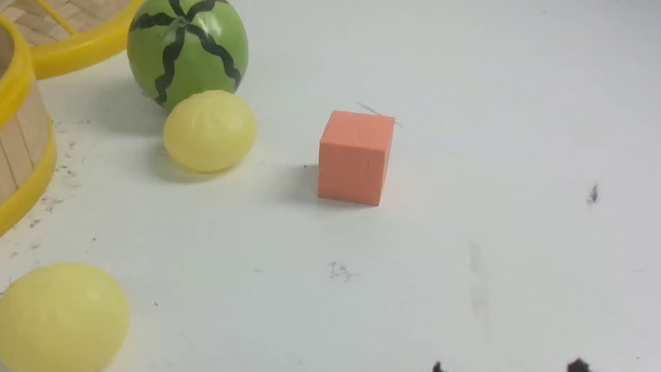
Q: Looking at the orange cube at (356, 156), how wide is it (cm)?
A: 3.5 cm
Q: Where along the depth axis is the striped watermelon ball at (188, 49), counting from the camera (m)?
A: 0.367 m
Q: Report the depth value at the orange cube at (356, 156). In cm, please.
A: 32.6 cm
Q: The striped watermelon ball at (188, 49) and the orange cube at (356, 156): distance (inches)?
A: 4.7 in
